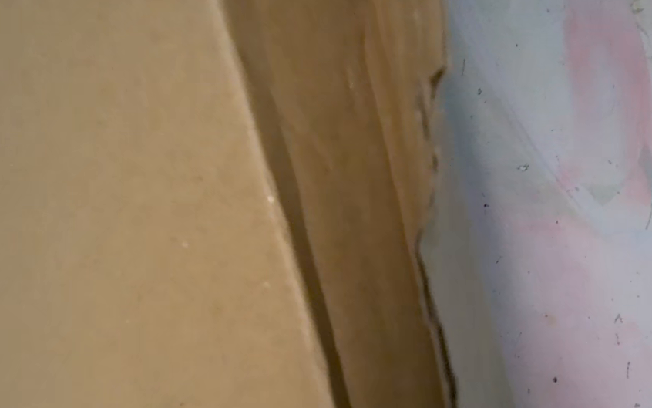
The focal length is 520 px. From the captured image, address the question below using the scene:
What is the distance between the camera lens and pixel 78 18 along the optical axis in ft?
0.374

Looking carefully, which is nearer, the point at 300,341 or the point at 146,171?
the point at 300,341

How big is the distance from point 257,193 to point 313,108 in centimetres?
1.4

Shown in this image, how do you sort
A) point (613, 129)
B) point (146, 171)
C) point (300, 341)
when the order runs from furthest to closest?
point (613, 129)
point (146, 171)
point (300, 341)

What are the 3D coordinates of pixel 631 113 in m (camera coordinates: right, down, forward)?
(0.207, -0.056, 0.344)

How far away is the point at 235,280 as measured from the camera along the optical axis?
86 mm

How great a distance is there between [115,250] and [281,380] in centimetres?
5.2

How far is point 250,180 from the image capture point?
0.081 meters

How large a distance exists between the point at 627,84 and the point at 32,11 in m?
0.346

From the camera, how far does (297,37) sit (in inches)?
3.29

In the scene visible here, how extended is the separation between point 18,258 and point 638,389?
32.6cm

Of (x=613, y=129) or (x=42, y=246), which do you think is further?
(x=613, y=129)

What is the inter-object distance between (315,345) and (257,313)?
0.042 feet

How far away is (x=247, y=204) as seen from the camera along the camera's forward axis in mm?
82

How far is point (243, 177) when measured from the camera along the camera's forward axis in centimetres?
8.2

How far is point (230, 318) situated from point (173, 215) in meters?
0.020

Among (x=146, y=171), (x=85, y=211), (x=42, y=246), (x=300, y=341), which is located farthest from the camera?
(x=42, y=246)

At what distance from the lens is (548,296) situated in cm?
28.8

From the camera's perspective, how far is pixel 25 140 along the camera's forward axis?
0.143 m

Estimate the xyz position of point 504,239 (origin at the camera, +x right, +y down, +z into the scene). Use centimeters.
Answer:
(10.2, 2.0, 28.7)

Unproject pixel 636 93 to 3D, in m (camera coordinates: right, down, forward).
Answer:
(0.213, -0.069, 0.350)

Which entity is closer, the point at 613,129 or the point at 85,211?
the point at 85,211

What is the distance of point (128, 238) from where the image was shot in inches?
4.34
